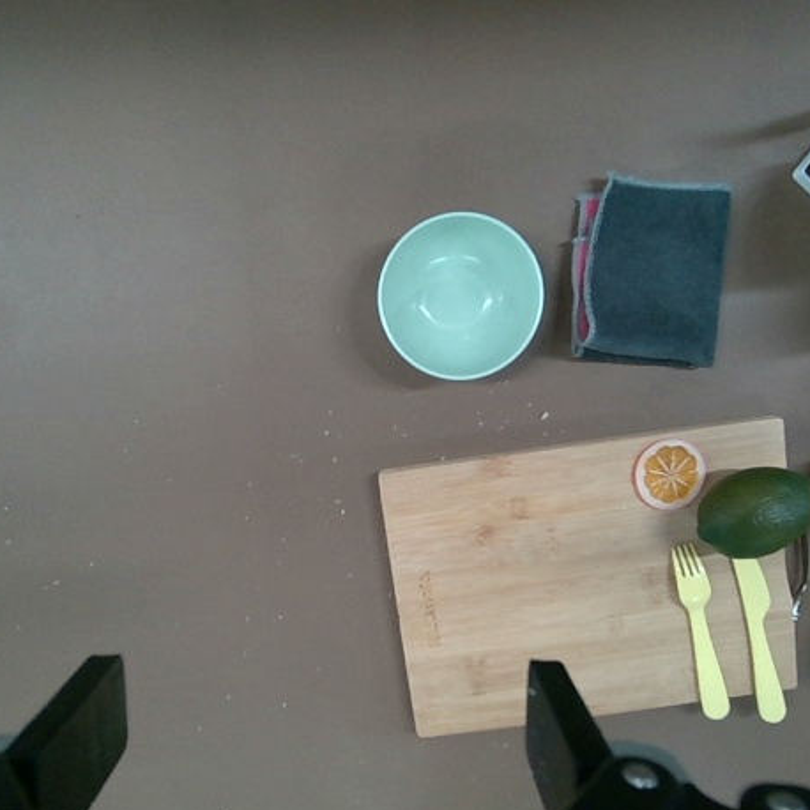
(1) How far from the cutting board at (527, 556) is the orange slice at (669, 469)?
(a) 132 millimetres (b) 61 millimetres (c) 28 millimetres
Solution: (a)
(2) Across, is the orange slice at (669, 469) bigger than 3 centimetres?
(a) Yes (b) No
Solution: (a)
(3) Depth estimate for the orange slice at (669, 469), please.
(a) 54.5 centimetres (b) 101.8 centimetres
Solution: (a)
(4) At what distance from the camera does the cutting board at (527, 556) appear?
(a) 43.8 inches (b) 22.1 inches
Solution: (b)
